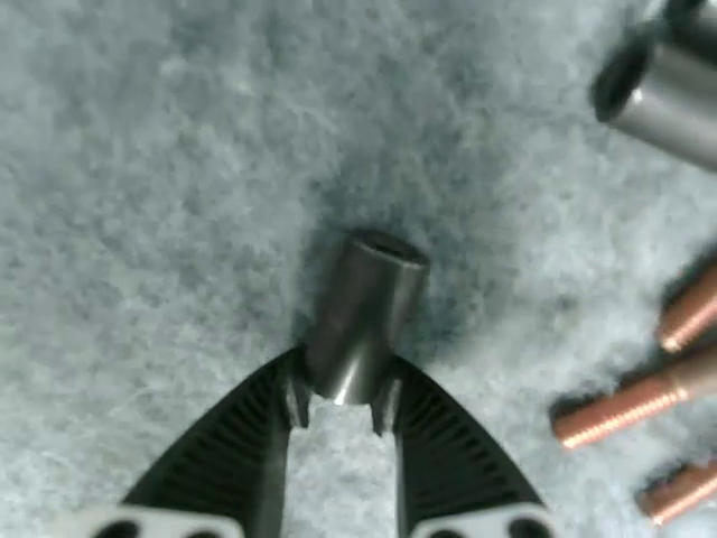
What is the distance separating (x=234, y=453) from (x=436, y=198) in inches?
2.45

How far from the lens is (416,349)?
0.11 m

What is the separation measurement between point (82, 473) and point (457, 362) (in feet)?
0.30

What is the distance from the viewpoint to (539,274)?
11.0cm

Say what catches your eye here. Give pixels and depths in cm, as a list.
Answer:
- sleeve [365, 302]: 9.8 cm

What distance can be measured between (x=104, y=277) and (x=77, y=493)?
5.6cm

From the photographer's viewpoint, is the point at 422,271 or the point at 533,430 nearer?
the point at 422,271

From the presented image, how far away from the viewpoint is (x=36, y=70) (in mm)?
96

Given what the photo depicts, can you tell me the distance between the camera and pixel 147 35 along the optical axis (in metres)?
0.10

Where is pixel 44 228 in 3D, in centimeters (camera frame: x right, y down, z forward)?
(-6.7, -0.9, 10.4)

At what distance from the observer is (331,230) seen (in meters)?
0.11

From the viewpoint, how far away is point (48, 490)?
0.396 feet

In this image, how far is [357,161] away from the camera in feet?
0.34

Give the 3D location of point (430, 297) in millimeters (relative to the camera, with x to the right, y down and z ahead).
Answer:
(13, 6, 111)

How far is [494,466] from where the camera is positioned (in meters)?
0.09

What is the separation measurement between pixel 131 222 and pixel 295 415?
2.05 inches
